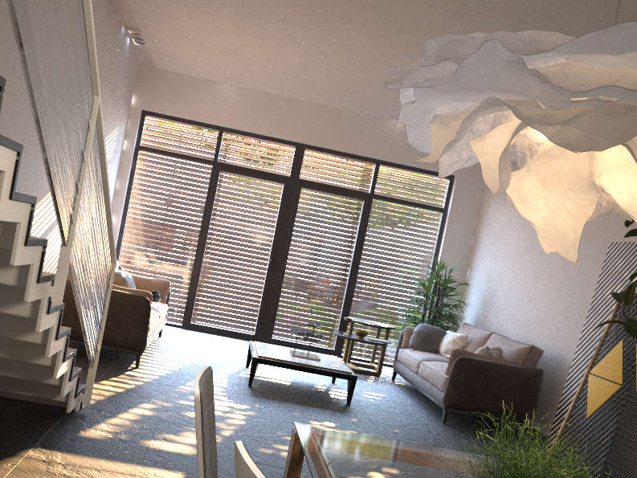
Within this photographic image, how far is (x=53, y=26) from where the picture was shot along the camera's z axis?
8.18 feet

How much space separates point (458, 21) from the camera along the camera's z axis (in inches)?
231

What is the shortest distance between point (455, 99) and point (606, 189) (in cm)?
42

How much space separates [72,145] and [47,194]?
3.57 m

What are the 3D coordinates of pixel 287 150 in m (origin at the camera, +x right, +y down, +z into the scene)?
(-0.45, -1.26, 10.27)

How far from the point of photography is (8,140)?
2.36 metres

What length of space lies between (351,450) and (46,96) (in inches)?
65.4

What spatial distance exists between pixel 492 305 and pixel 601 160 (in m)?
7.77

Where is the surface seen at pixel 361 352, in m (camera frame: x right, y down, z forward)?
(0.62, 1.66, 10.38)

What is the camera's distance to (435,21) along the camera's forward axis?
5.96 meters

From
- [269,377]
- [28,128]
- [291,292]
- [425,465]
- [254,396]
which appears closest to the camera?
[425,465]

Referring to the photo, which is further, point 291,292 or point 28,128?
point 291,292

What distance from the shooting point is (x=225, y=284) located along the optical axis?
10.1 m

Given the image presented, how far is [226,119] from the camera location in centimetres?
998

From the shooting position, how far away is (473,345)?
326 inches

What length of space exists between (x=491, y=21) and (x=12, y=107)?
3.67 m

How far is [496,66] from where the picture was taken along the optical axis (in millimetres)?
1518

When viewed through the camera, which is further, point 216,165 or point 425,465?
point 216,165

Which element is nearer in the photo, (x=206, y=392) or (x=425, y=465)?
(x=206, y=392)

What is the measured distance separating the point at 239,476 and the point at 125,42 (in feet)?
26.5

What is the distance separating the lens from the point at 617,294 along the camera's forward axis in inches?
207

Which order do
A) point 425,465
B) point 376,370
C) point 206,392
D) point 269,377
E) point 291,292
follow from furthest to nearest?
1. point 291,292
2. point 376,370
3. point 269,377
4. point 425,465
5. point 206,392

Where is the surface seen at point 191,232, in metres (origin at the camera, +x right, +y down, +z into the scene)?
(-1.81, -0.09, 10.09)
